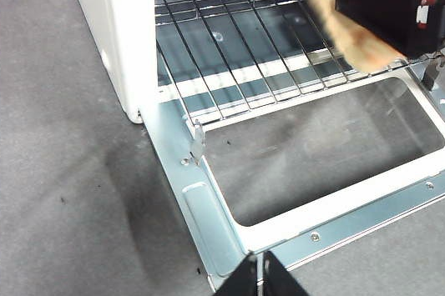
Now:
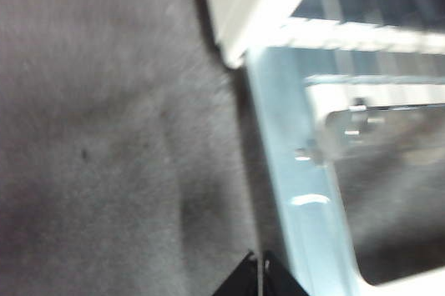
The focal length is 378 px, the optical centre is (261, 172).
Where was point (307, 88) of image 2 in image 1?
[185, 122]
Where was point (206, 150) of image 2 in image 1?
[139, 178]
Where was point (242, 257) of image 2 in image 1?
[174, 236]
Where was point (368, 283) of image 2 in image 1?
[244, 225]
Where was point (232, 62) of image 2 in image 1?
[136, 120]
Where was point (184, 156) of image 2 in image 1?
[124, 185]
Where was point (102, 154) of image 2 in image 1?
[73, 197]
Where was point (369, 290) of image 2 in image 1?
[244, 230]
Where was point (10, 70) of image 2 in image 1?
[11, 164]
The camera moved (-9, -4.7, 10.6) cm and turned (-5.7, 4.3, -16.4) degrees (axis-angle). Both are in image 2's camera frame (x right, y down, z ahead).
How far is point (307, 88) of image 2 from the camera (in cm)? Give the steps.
Same point in image 1: (185, 122)
Lens distortion: small
Corrected for the turn = (185, 122) rotated by (5.7, -4.3, 16.4) degrees = (177, 58)
Disparity in x = 177 - 307 = -130 px
Pixels from centre = 177 - 261 = -84 px
Depth = (focal length * move right - pixels from centre * move ahead) / disparity = (378 * (-9) - (-84) * 10.6) / (-130) = (-3402 - (-890.4)) / (-130) = -2511.6 / (-130) = 19.3 cm
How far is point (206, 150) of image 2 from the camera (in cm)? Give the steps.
Same point in image 1: (139, 178)
Lens distortion: small
Corrected for the turn = (139, 178) rotated by (5.7, -4.3, 16.4) degrees = (115, 100)
Disparity in x = 115 - 206 = -91 px
Pixels from centre = 115 - 261 = -146 px
Depth = (focal length * move right - pixels from centre * move ahead) / disparity = (378 * (-9) - (-146) * 10.6) / (-91) = (-3402 - (-1547.6)) / (-91) = -1854.4 / (-91) = 20.4 cm
